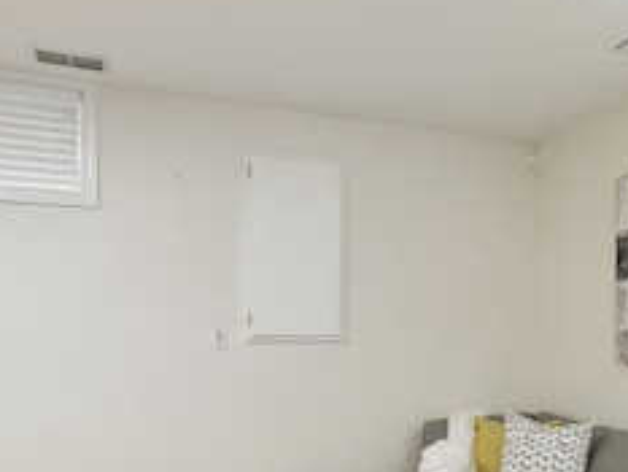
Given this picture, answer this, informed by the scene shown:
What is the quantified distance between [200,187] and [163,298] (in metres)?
0.58

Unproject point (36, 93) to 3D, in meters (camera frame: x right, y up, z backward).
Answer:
(-1.16, 0.59, -3.54)

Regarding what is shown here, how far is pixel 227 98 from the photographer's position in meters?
3.71

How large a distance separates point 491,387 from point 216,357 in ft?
5.20

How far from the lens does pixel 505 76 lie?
10.4ft

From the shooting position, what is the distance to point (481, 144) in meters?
4.07

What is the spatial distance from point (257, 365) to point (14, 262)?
115 centimetres

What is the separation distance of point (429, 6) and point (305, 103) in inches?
48.0

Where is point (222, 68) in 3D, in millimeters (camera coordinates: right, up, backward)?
(-343, 705, -3328)

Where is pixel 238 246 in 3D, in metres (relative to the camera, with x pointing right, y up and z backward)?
(-0.33, -0.09, -3.64)

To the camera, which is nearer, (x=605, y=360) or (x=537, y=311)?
(x=605, y=360)

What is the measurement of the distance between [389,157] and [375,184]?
180 millimetres

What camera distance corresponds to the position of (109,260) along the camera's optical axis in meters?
3.51

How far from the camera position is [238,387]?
3534 mm

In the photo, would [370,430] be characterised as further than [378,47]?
Yes

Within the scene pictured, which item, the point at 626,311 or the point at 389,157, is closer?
the point at 626,311

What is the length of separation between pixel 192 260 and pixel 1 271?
793mm

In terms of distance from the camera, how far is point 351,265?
3.76 m

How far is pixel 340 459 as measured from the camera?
3583mm

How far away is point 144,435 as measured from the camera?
340 cm

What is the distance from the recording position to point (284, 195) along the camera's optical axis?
12.2 ft
